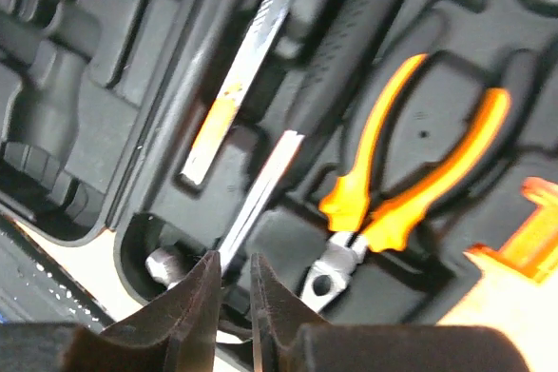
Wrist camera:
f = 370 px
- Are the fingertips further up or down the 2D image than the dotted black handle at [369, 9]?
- down
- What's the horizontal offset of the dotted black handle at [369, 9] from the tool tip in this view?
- right by 53 mm
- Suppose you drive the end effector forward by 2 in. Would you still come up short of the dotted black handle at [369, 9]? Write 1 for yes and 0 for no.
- 1
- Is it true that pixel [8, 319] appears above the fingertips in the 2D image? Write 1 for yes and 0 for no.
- 0
